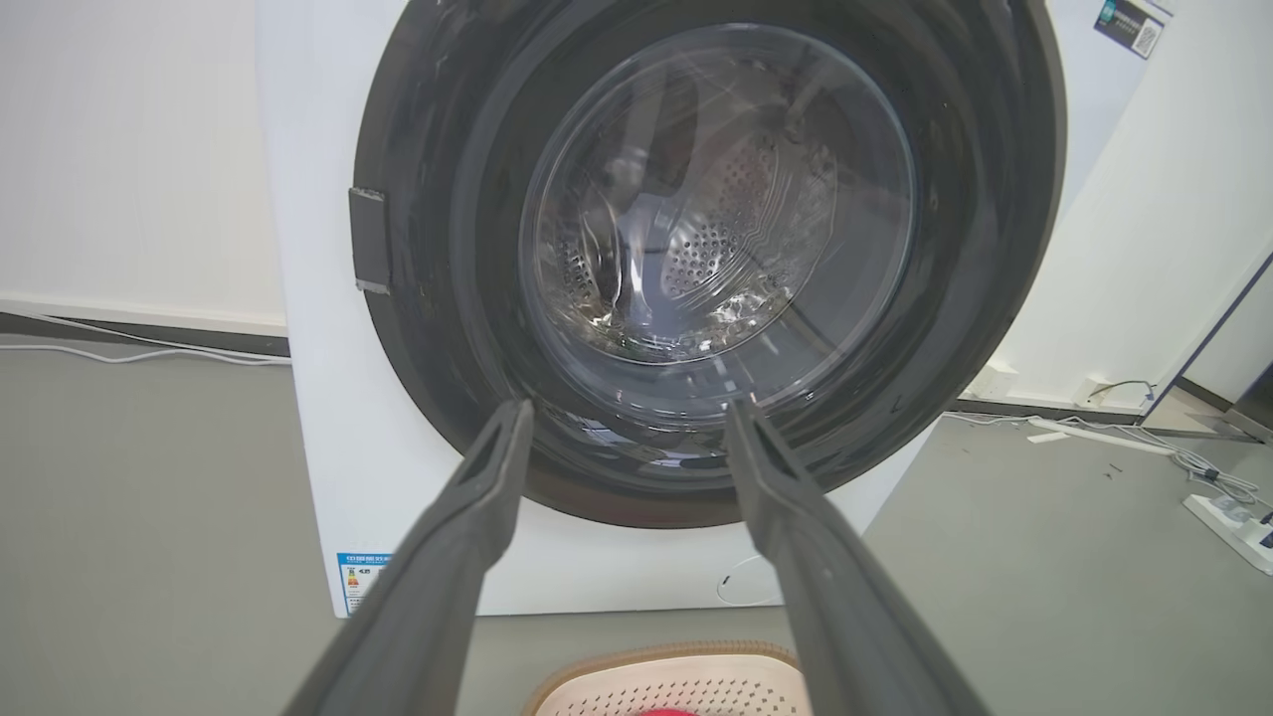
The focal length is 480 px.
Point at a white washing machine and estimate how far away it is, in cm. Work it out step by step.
Location: (647, 210)
Endpoints: (287, 308), (1016, 308)
Span in pixels = 1016 - 287 = 729 px
Physical span ≈ 53.2 cm
Distance = focal length * physical span / span in pixels = 480 * 53.2 / 729 = 35.0 cm
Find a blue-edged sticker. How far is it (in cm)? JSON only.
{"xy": [360, 565], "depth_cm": 44.6}
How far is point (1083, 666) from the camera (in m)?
0.598
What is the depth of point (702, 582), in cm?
55.4
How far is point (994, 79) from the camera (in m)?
0.283
